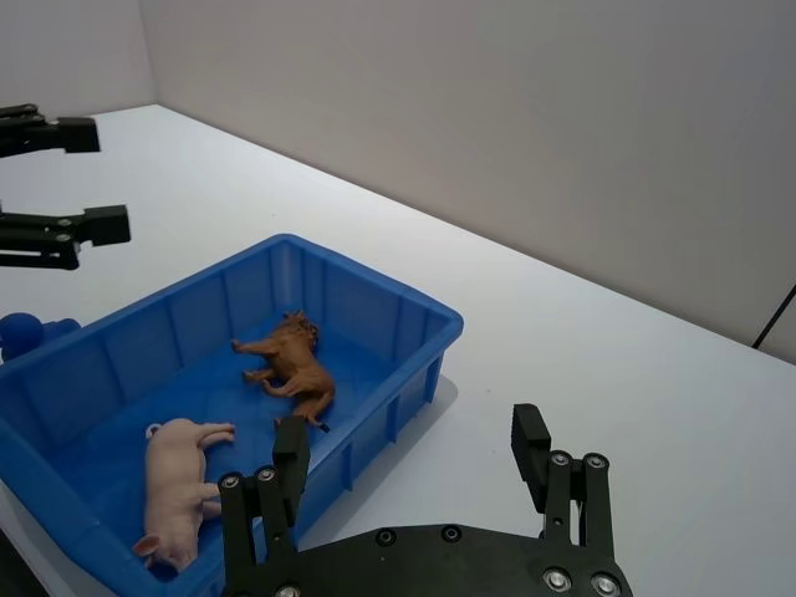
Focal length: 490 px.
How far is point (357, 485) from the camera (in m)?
0.309
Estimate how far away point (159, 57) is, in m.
0.816
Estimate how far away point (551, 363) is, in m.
0.418
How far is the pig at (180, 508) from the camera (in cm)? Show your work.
Physical size ~ 8.6 cm
Opposite edges: (174, 569), (191, 421)
Apparent size = sqrt((191 - 174)**2 + (569 - 421)**2) = 149 px
Distance = focal length * physical size / apparent size = 490 * 8.6 / 149 = 28.3 cm
